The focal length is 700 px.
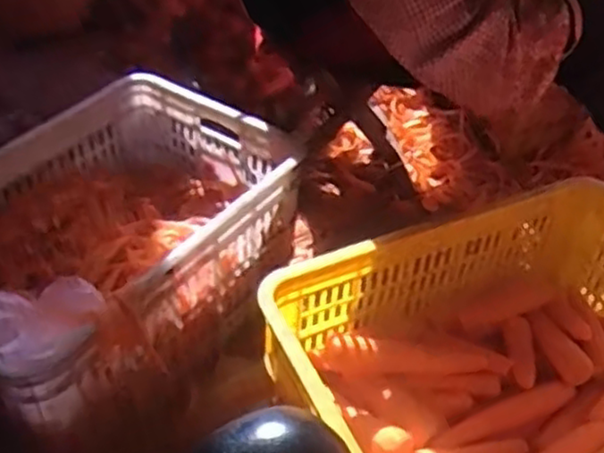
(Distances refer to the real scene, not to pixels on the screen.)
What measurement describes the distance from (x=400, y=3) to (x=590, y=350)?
0.547 m

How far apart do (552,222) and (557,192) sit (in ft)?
0.153

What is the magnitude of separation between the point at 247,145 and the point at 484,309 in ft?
1.428

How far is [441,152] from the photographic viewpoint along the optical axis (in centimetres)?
146.3

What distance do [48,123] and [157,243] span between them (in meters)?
0.245

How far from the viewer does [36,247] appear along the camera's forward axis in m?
1.017

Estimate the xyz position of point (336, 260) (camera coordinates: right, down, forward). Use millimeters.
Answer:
(41, 40, 844)

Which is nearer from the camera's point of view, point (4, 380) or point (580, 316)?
point (4, 380)

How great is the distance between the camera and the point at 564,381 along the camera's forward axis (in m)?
0.926

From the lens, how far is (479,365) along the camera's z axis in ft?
2.983

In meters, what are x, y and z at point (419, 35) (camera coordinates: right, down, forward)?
(0.177, -0.287, 1.050)

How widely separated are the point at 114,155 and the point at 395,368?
0.574m

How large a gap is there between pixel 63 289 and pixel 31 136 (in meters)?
0.313

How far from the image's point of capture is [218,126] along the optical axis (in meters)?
1.118

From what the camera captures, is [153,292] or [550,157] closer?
[153,292]

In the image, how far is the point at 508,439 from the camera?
2.819 ft

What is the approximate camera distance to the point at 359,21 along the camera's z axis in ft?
3.431

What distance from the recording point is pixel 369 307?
941 mm

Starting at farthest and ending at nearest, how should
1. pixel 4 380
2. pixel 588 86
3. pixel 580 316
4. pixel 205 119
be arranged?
pixel 588 86
pixel 205 119
pixel 580 316
pixel 4 380

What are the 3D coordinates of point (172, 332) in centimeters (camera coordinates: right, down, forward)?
(-16.9, 13.9, 93.2)

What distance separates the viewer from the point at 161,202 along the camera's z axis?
1.147m

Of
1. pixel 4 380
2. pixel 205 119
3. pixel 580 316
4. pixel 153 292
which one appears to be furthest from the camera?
pixel 205 119

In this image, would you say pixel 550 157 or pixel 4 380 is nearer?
pixel 4 380
